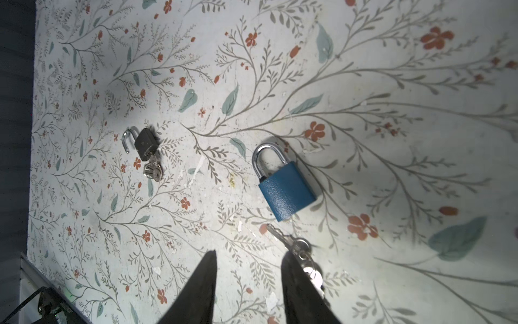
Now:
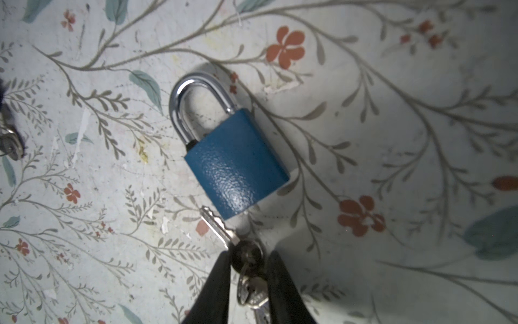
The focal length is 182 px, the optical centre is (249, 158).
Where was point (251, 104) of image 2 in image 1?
[296, 158]
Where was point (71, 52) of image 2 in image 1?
[200, 127]
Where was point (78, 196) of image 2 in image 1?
[189, 205]
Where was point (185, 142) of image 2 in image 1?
[259, 177]
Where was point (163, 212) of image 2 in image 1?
[239, 217]
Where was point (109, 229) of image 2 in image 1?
[204, 227]
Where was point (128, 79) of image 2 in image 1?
[229, 141]
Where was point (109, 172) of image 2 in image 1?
[210, 191]
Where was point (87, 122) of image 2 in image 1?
[202, 162]
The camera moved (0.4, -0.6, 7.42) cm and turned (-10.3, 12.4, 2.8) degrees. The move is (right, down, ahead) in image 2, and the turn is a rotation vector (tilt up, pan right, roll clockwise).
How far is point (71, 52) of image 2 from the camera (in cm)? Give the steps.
Match in image 1: (200, 127)
Lens distortion: small, but non-square pixels can throw off triangulation
Estimated depth ~ 10.7 cm
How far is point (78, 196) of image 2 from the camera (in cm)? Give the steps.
Match in image 1: (189, 205)
Lens distortion: small
With the camera's turn undone = (189, 205) rotated by (10.3, -12.4, -2.8) degrees = (146, 178)
Shift in x = 146 - 78 = 68 px
Pixels from centre = 146 - 249 = -103 px
Depth = (focal length * move right - pixels from centre * move ahead) / shift = (182 * 0.4 - (-103) * 7.42) / 68 = (72.8 - (-764.26)) / 68 = 837.06 / 68 = 12.3 cm
